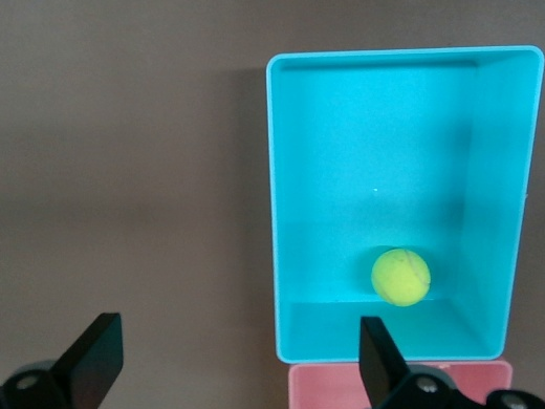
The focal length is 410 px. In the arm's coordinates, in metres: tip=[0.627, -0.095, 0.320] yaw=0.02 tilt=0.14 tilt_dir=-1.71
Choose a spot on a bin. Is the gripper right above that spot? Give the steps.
Bin: at (274, 197)
Where the gripper would land: (265, 158)
Error right in the picture ≈ 0.011 m
Error up in the picture ≈ -0.015 m
Picture right, in the arm's axes = (cos(yaw), sin(yaw)) = (cos(0.02), sin(0.02)) = (1.000, 0.020)
Picture up, in the arm's axes = (-sin(yaw), cos(yaw)) = (-0.020, 1.000)
Move = error right · picture right + error up · picture up = 0.011 · (1.000, 0.020) + (-0.015) · (-0.020, 1.000) = (0.011, -0.015) m
Target = tip + move = (0.627, -0.095) + (0.011, -0.015) = (0.638, -0.110) m
Distance to move = √(0.011² + (-0.015)²) = 0.019 m
Lined up (within 0.02 m)? 0.019 < 0.02, so yes
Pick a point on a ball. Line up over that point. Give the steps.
Ball: at (399, 276)
Where the gripper would land: (265, 158)
Error right in the picture ≈ 0.153 m
Error up in the picture ≈ -0.124 m
Picture right, in the arm's axes = (cos(yaw), sin(yaw)) = (cos(0.02), sin(0.02)) = (1.000, 0.020)
Picture up, in the arm's axes = (-sin(yaw), cos(yaw)) = (-0.020, 1.000)
Move = error right · picture right + error up · picture up = 0.153 · (1.000, 0.020) + (-0.124) · (-0.020, 1.000) = (0.155, -0.121) m
Target = tip + move = (0.627, -0.095) + (0.155, -0.121) = (0.782, -0.216) m
Distance to move = √(0.155² + (-0.121)²) = 0.197 m
Lined up before the move (within 0.02 m)? 0.197 ≥ 0.02, so no
